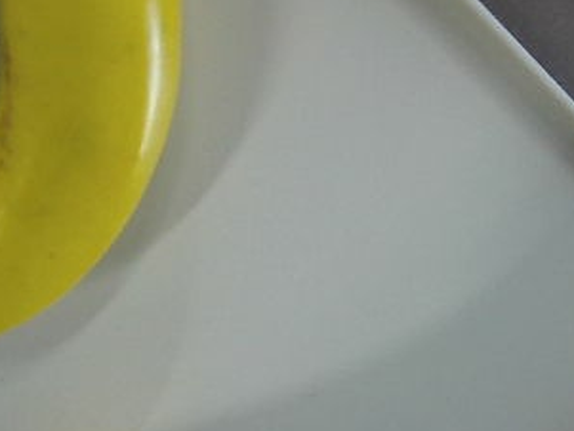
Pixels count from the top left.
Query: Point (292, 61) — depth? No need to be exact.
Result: 9 inches
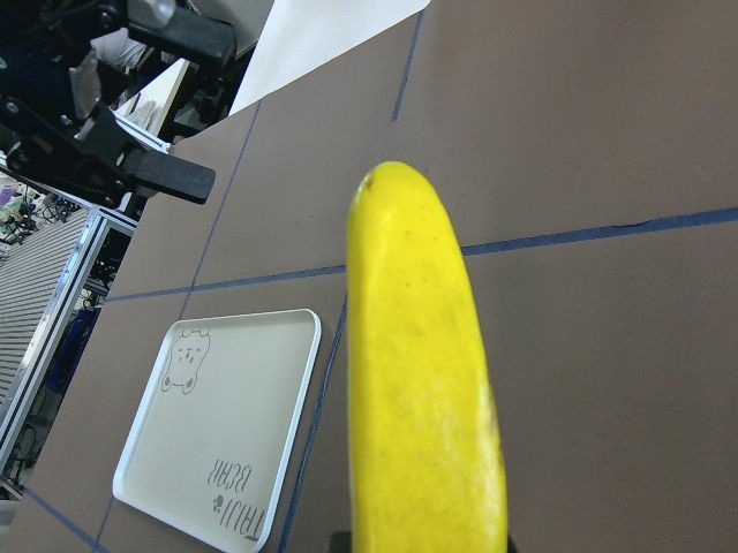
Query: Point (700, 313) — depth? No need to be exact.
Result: 14 inches
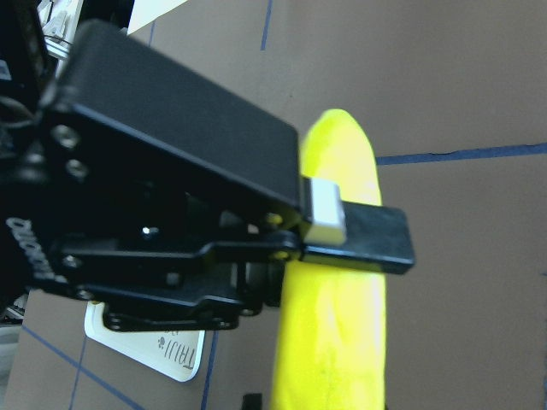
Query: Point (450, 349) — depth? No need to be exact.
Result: 14 inches
